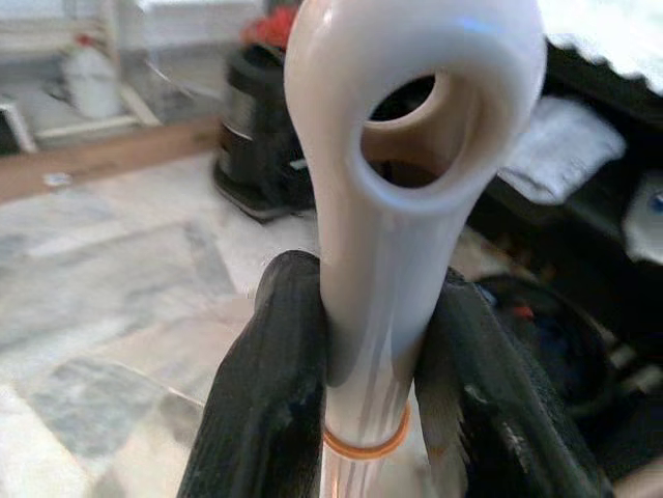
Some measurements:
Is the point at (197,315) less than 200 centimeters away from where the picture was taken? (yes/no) Yes.
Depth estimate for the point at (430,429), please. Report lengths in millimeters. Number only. 78
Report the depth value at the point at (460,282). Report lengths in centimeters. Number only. 8.1
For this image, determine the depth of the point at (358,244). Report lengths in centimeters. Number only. 6.2
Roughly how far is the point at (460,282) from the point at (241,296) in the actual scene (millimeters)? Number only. 980
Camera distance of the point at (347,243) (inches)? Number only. 2.5
